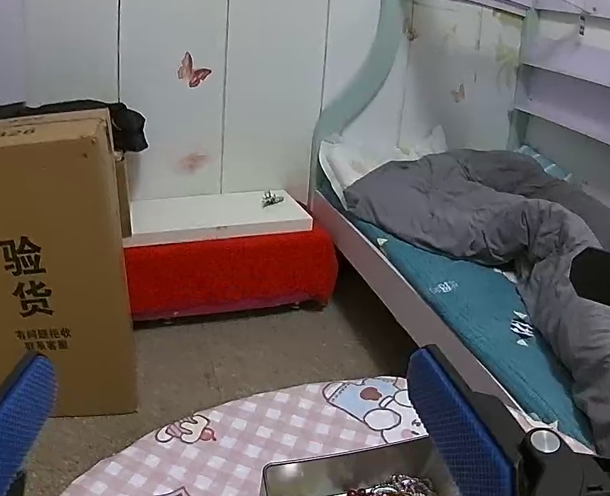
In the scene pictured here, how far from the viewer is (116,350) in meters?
1.07

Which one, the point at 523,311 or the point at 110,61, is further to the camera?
the point at 110,61

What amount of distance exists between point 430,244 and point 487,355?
473 millimetres

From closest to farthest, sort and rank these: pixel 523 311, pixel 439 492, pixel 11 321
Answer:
pixel 439 492
pixel 11 321
pixel 523 311

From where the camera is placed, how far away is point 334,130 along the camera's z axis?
1.74 metres

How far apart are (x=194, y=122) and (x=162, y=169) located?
21.8 cm

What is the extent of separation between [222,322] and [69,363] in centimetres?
66.2

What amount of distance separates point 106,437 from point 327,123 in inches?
54.64

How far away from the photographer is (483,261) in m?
1.27

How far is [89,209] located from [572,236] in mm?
1171

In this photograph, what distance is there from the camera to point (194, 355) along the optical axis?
1.43 m

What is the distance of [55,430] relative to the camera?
1042mm

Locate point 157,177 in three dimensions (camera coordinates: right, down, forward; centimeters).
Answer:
(-55.9, -27.0, 159.3)

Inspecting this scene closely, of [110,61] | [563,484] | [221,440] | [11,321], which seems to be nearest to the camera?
[563,484]

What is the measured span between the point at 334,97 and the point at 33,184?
1.24 m

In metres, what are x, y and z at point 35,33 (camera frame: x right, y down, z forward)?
(-0.906, -0.748, 1.171)

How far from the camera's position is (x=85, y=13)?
3.983ft

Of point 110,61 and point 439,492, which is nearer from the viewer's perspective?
point 439,492

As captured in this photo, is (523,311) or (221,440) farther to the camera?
(523,311)

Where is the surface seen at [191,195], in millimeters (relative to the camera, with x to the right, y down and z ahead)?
(-443, -205, 1674)

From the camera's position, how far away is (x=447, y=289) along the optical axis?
1.15m

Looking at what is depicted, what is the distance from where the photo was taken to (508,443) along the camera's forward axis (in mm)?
75

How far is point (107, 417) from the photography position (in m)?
1.14
